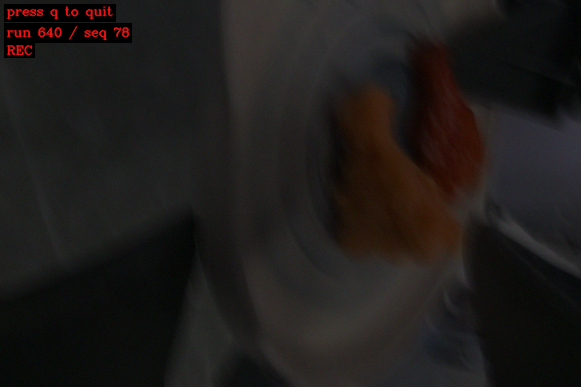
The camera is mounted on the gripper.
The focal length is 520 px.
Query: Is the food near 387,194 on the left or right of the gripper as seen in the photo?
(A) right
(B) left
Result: A
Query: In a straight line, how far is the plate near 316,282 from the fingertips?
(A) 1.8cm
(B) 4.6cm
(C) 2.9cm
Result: B
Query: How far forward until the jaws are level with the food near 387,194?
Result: 2.4cm
